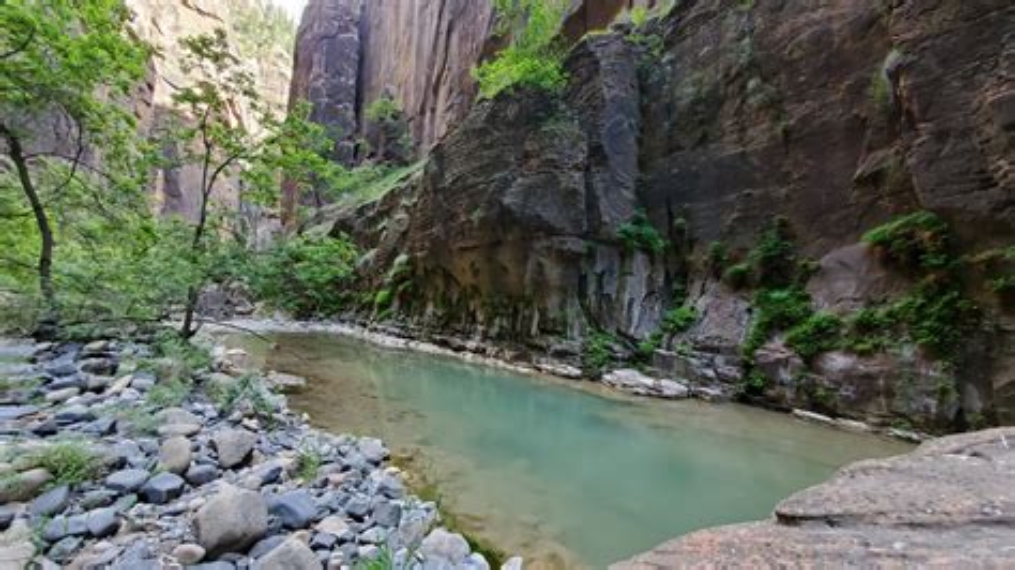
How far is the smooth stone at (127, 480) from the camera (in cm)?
277.0
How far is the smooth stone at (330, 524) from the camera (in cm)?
273.3
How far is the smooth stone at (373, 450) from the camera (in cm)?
454.3
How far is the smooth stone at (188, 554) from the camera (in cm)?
222.8
